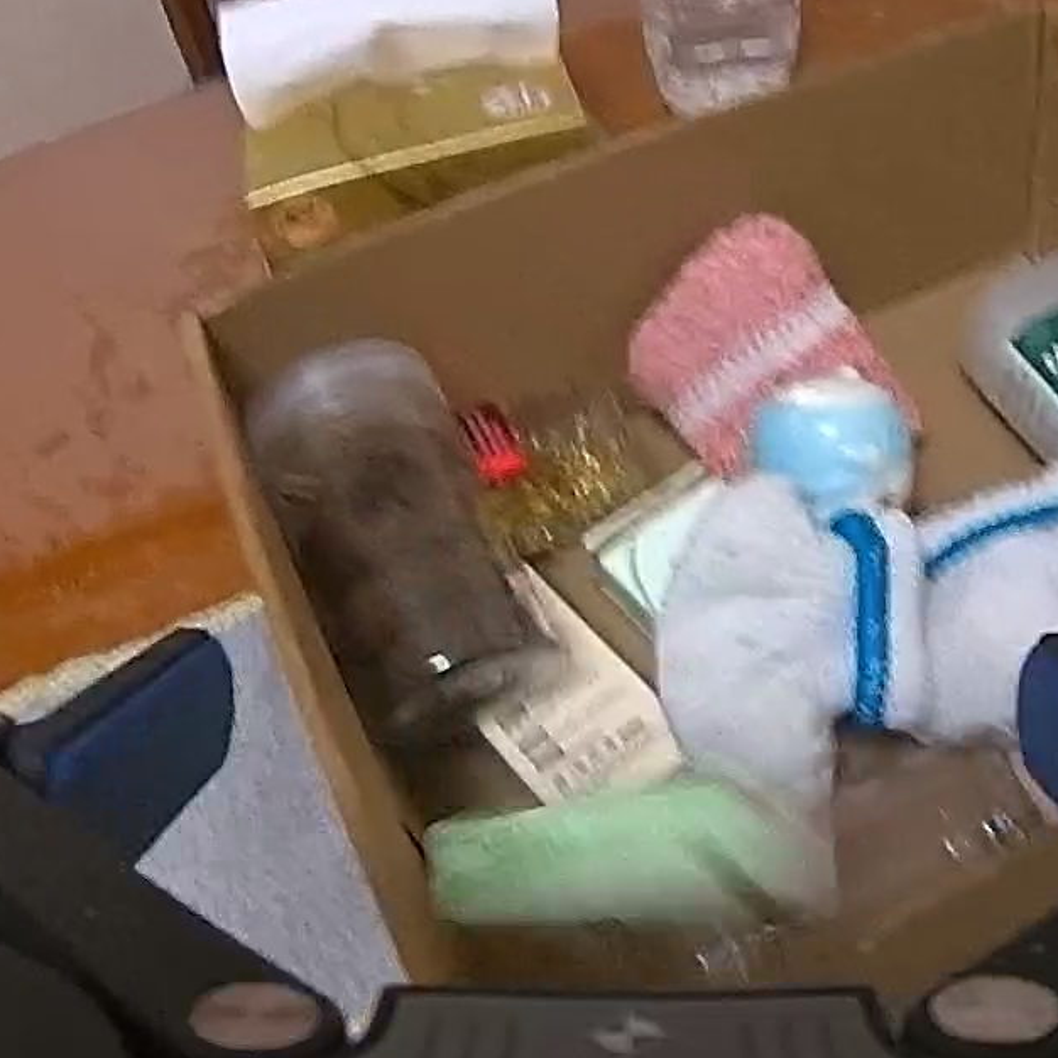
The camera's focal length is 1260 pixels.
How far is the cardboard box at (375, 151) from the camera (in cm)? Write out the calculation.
Physical size ≈ 13.1 cm
Opposite edges: (247, 204), (565, 74)
Size in pixels = √((565 − 247)² + (204 − 74)²) = 344 px
Distance from the camera = focal length × physical size ÷ size in pixels = 1260 × 13.1 ÷ 344 = 48.0 cm
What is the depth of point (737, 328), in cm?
36.6
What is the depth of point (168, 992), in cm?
6.1
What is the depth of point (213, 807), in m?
0.324
